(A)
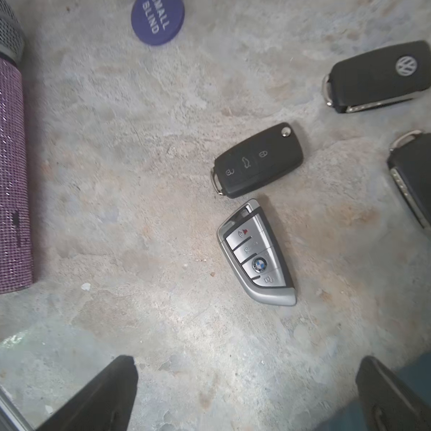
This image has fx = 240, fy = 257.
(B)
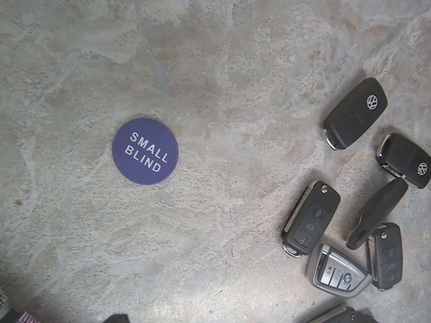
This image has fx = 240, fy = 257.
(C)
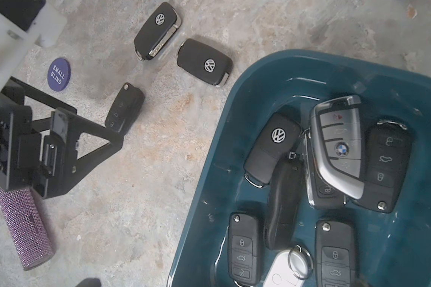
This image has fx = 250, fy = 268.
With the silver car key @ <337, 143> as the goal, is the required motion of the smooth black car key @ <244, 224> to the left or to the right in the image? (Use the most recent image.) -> Right
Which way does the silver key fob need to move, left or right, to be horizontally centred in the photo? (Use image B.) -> Left
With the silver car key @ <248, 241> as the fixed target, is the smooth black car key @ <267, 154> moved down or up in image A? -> Down
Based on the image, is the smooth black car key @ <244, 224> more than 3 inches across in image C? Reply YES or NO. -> NO
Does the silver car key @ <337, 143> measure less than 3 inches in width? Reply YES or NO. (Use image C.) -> YES
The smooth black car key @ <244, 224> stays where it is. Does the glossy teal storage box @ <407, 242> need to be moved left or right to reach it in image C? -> Left
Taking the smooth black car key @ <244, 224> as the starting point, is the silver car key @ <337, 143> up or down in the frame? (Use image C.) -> Up
